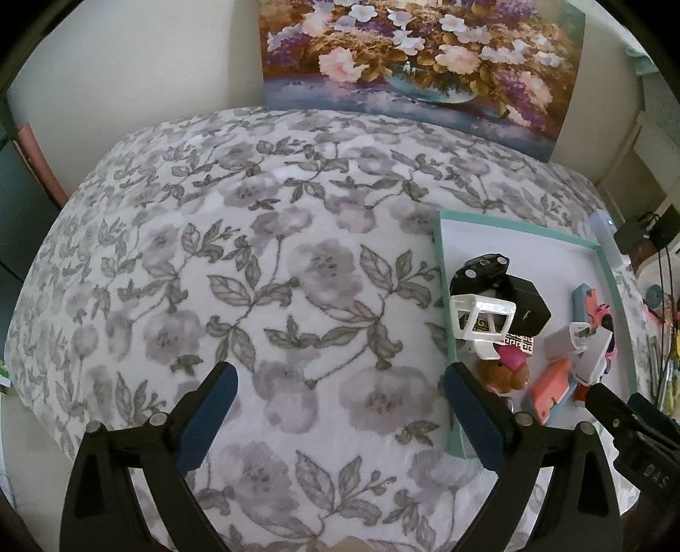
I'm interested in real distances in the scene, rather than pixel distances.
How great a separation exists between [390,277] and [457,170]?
0.717ft

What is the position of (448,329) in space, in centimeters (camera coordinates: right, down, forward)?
(9.2, 3.2, 20.5)

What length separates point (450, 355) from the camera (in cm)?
19.5

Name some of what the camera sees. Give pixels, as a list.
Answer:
- tray (446, 306)

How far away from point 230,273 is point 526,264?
0.328 metres

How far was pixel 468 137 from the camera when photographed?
375mm

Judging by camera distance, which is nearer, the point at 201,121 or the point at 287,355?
the point at 287,355

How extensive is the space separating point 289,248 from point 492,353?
0.688 feet

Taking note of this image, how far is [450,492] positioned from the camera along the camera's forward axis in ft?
0.500

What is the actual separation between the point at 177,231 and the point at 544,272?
45.2cm

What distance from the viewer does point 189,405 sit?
7.3 cm

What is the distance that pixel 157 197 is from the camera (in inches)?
12.13

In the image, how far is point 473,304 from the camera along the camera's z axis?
168 millimetres

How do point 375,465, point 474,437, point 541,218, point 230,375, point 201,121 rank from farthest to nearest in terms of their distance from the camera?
point 201,121
point 541,218
point 375,465
point 230,375
point 474,437

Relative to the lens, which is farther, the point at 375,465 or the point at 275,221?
the point at 275,221

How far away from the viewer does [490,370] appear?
17.8 centimetres

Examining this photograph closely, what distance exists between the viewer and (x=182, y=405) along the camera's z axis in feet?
0.235

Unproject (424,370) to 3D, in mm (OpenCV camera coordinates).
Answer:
(72, 66, 203)
